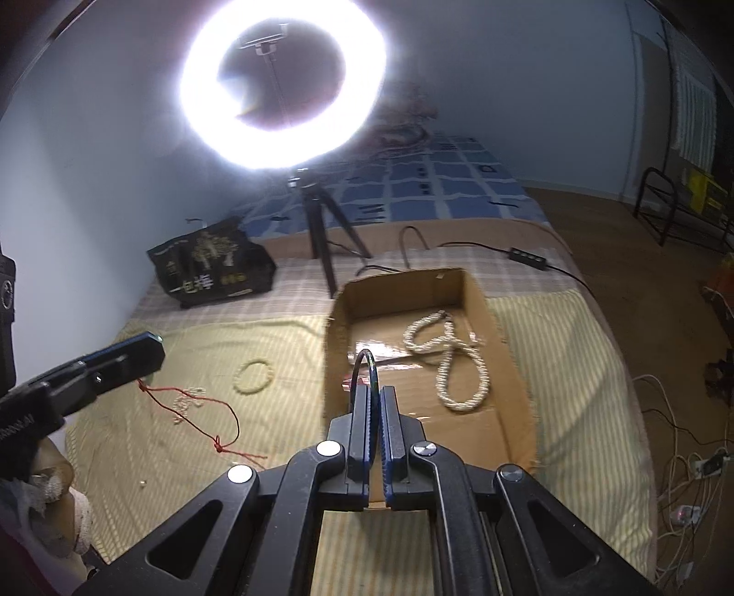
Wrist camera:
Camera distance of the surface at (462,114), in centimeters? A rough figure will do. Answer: Approx. 119 centimeters
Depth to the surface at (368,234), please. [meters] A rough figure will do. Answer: Approx. 0.56 meters
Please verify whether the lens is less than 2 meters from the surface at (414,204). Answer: Yes
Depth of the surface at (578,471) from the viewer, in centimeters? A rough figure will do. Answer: Approx. 20 centimeters
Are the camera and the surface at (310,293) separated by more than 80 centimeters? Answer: No
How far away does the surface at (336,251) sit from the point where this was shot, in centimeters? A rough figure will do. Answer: Approx. 54 centimeters
